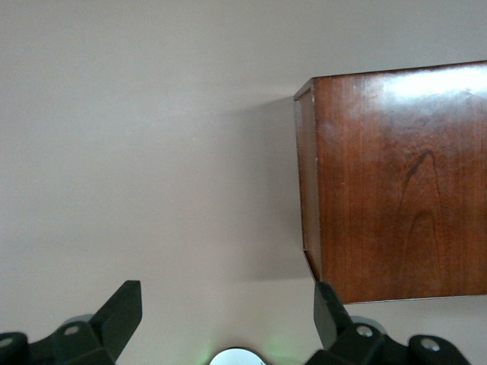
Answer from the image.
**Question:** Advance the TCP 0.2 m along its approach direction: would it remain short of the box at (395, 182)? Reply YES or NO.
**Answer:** YES.

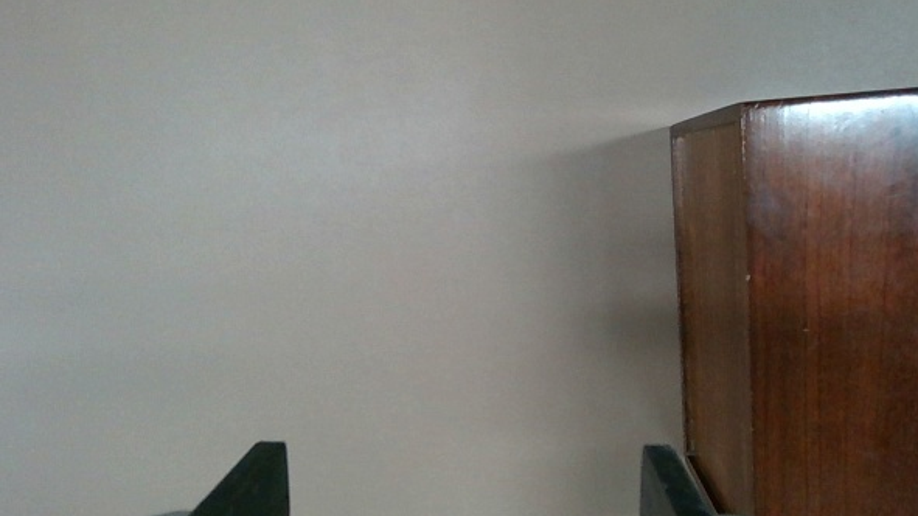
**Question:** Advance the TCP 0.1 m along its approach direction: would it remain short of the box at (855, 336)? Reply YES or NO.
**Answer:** YES.

